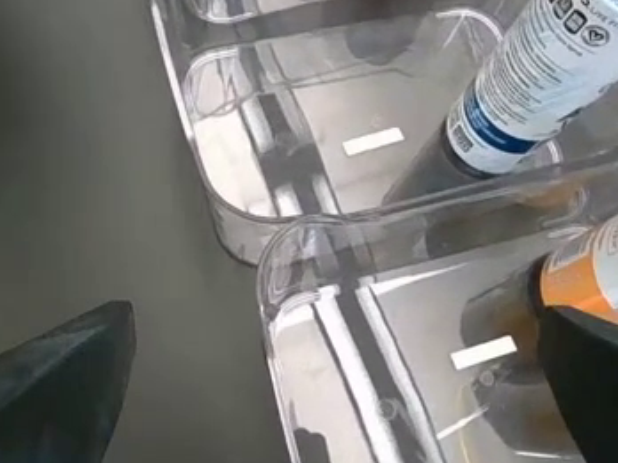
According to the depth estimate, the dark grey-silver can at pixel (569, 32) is 25.1 cm from the camera.
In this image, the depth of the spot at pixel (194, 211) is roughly 34.0 cm.
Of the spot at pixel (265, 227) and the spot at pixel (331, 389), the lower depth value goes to the spot at pixel (265, 227).
